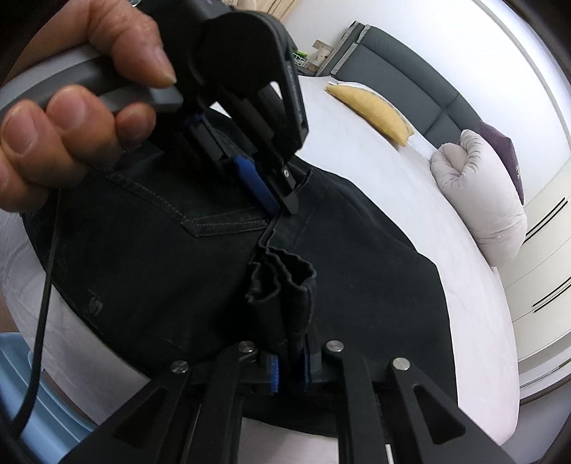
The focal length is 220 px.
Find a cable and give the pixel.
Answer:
(46,286)

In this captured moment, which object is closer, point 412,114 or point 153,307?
point 153,307

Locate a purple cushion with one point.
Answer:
(503, 157)

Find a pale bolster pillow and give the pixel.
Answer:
[485, 200]

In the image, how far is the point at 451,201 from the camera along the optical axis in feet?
2.57

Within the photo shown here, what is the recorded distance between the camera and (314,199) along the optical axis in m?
0.21

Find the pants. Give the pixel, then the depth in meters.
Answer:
(161, 268), 0.122 meters

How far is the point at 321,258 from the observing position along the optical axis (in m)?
0.18

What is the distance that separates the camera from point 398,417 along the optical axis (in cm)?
4.8

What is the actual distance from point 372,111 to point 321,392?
0.96 m

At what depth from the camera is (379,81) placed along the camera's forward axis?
1242 millimetres

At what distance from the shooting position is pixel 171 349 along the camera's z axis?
0.10 meters

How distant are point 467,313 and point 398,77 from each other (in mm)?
1746

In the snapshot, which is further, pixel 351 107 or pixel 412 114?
pixel 412 114

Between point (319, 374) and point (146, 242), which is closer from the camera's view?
point (319, 374)

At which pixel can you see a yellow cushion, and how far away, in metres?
(375, 111), 0.729 metres

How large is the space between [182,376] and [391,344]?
0.559 ft

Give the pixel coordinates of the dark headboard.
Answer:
[410,82]

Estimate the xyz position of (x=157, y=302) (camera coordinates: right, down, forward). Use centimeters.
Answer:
(-7.6, 3.4, 11.1)

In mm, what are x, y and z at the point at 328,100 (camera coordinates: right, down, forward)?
(138, -464, 587)

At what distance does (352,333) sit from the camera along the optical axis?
0.16 meters

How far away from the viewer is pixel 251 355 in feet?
0.27

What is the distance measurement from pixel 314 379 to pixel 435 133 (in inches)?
79.68
